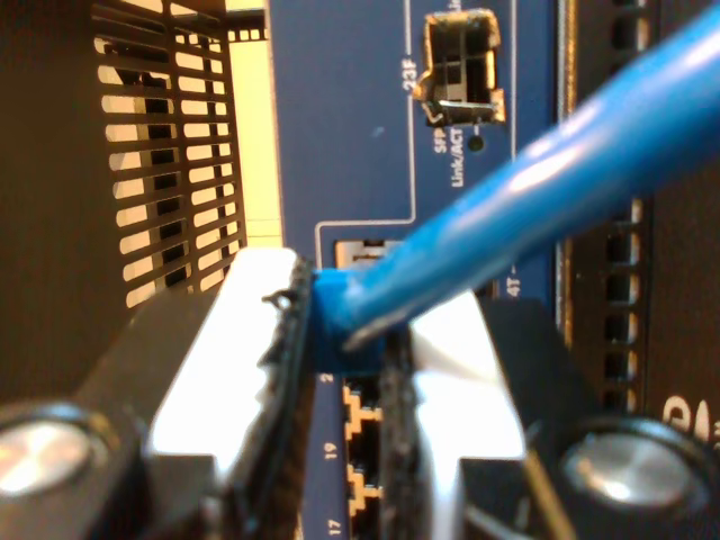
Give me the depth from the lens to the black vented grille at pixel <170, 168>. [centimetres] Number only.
40.0
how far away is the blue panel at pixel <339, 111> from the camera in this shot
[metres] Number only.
0.107
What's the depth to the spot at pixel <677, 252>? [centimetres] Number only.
9.5
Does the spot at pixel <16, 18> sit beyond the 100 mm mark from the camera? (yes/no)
yes
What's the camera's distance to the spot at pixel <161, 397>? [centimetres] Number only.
7.2
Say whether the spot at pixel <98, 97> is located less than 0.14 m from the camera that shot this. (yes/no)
no
